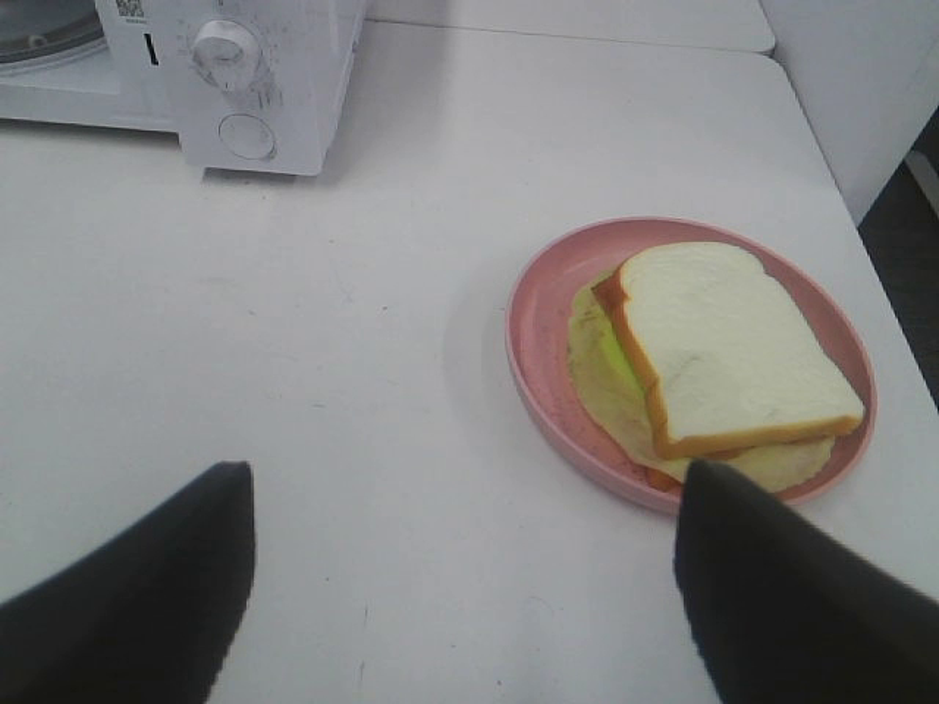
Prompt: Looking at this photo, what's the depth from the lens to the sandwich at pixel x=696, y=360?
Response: 386mm

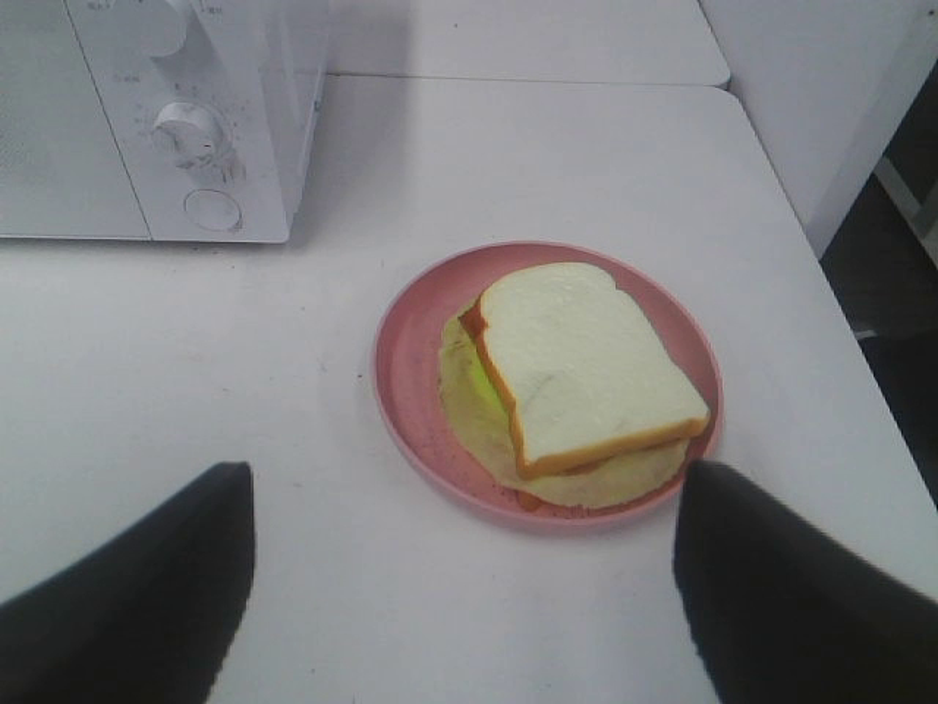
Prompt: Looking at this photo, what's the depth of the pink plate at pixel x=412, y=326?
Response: 475mm

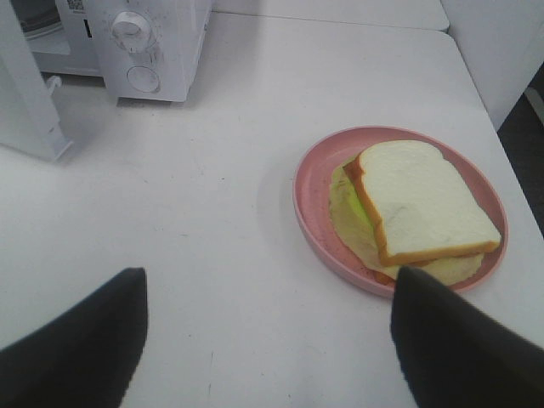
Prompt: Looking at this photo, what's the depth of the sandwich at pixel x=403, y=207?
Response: 387mm

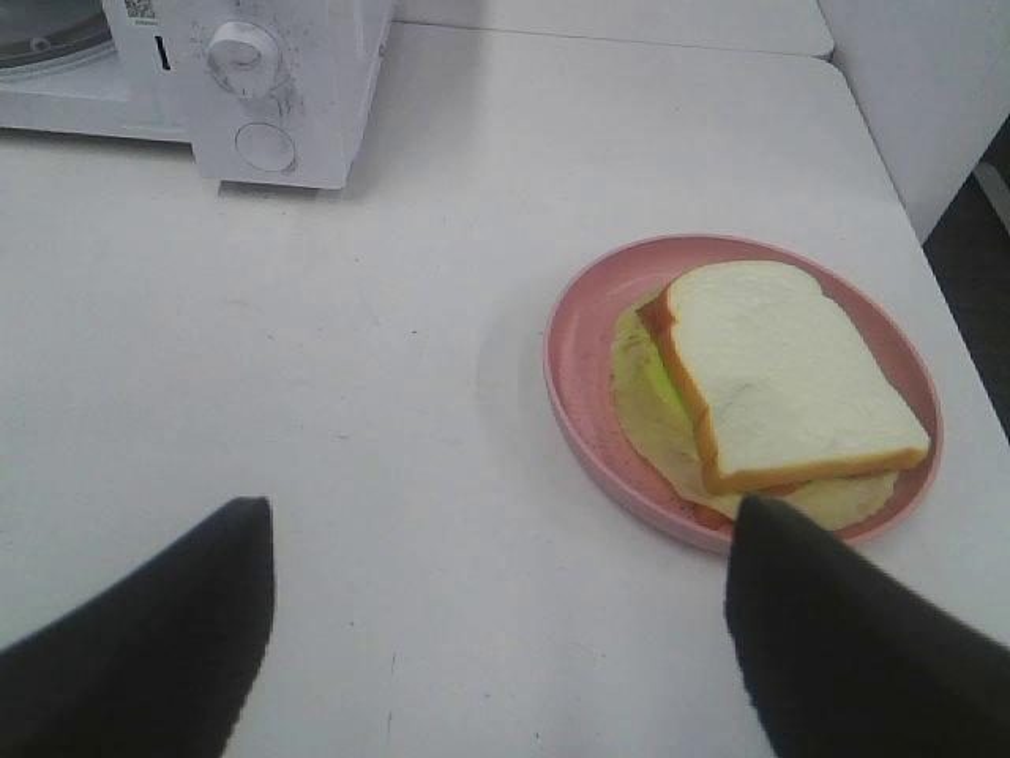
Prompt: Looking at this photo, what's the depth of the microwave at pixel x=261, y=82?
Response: 435mm

